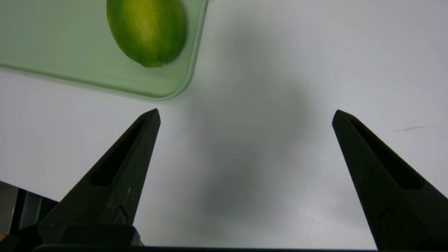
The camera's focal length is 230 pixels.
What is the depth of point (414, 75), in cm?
18.8
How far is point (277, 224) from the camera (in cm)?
21.2
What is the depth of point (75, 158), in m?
0.27
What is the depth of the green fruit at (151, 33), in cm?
19.6
